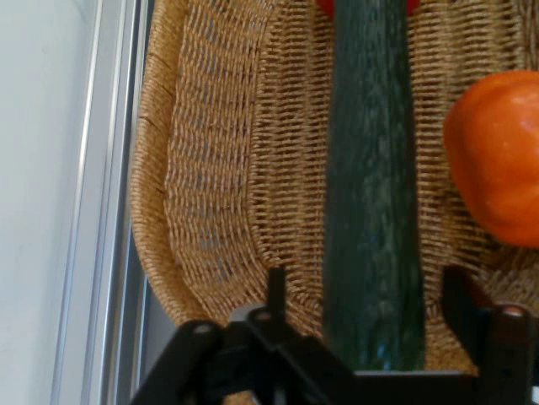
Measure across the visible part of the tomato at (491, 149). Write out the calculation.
True span ≈ 7.5 cm
Edge pixels: (491, 75), (491, 234)
Span in the image = 234 − 75 = 159 px
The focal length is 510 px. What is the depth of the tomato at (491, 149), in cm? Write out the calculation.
Depth = focal length × true span ÷ span in the image = 510 × 7.5 ÷ 159 = 24.1 cm
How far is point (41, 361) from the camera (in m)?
0.421
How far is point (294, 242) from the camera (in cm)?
34.1
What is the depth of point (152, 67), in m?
0.358
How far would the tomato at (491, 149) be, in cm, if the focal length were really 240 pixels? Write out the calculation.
Depth = focal length × true span ÷ span in the image = 240 × 7.5 ÷ 159 = 11.3 cm
